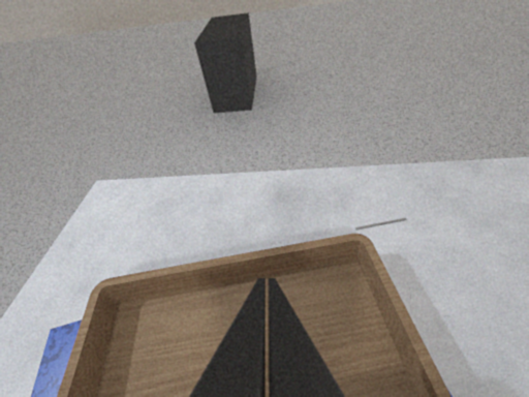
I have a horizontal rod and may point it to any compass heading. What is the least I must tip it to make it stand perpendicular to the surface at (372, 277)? Approximately 0 degrees
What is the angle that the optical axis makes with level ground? Approximately 46 degrees
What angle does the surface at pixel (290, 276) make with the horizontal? Approximately 1 degree
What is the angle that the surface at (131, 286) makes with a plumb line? Approximately 1 degree
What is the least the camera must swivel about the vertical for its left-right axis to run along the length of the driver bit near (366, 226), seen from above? Approximately 9 degrees
